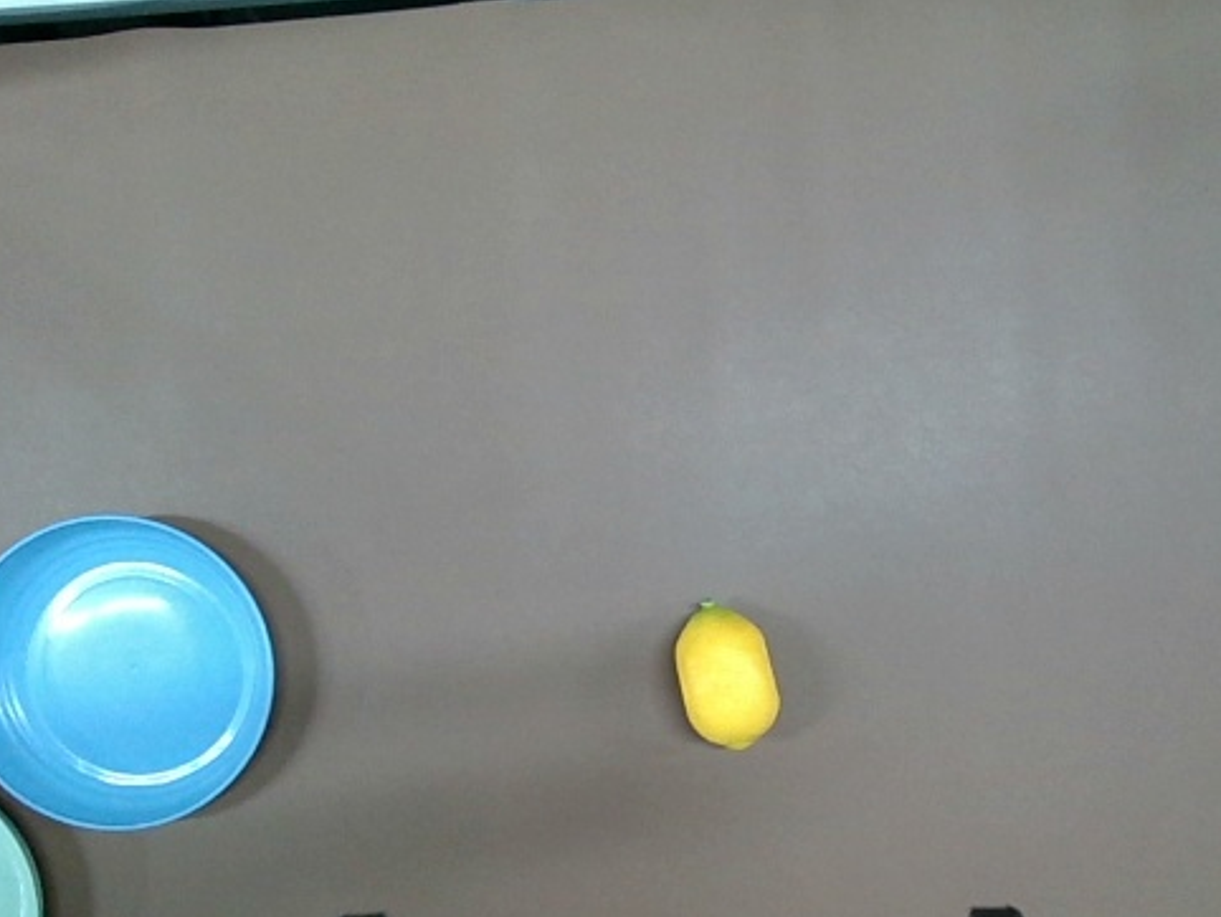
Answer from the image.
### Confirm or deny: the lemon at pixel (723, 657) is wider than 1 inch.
Yes

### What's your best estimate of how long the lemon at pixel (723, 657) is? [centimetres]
~9.3 centimetres

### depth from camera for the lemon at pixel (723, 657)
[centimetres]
~57.9 centimetres

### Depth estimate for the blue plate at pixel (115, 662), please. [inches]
~24.3 inches

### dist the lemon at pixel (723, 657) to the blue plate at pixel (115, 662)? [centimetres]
~38.9 centimetres

